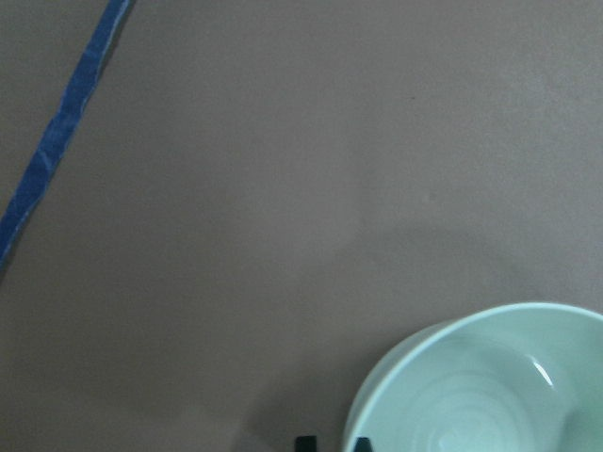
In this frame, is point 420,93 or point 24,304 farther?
point 420,93

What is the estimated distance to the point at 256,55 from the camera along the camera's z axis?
178 mm

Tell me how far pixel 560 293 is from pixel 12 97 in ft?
0.77

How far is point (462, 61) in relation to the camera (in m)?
0.19

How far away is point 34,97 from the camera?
0.17 m

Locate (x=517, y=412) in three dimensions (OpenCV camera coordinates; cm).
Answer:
(8.6, 7.4, 17.5)

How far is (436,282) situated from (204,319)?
9.4 centimetres

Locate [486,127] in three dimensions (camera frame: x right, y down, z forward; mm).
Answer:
(78, -43, 185)

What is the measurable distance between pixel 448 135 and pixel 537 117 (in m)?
0.04

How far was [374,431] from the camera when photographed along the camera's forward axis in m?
0.17

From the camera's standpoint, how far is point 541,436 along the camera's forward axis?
6.89 inches

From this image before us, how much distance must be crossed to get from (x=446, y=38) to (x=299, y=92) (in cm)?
6.8

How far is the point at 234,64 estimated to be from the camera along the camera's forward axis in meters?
0.18

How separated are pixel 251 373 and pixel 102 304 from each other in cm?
6.2

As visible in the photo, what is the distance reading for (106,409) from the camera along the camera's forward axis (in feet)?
0.54

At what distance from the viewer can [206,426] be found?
0.544 ft

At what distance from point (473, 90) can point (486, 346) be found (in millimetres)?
106

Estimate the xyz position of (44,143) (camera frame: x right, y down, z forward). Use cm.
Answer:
(-9.8, -3.2, 16.7)

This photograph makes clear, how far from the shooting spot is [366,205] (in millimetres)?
178
